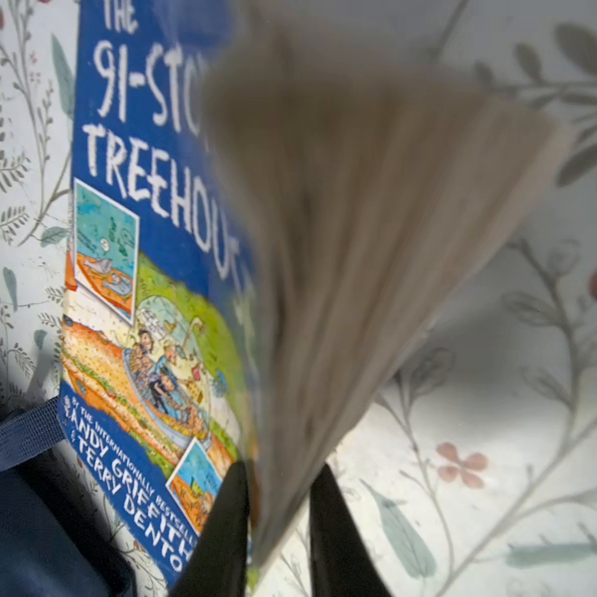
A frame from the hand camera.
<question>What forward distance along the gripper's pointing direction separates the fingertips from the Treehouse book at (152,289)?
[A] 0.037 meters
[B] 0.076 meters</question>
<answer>[A] 0.037 meters</answer>
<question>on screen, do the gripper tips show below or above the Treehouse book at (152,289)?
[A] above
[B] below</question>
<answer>[B] below</answer>
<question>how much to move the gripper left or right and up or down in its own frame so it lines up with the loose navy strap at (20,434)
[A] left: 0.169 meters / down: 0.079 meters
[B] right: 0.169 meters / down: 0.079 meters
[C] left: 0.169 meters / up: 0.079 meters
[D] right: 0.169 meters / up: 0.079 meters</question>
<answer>[A] left: 0.169 meters / down: 0.079 meters</answer>
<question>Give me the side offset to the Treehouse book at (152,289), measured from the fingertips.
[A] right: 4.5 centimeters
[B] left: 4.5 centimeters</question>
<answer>[B] left: 4.5 centimeters</answer>
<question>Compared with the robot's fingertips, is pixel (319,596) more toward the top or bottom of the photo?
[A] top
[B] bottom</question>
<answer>[B] bottom</answer>
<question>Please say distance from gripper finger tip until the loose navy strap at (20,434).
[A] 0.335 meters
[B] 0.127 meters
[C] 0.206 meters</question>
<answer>[C] 0.206 meters</answer>
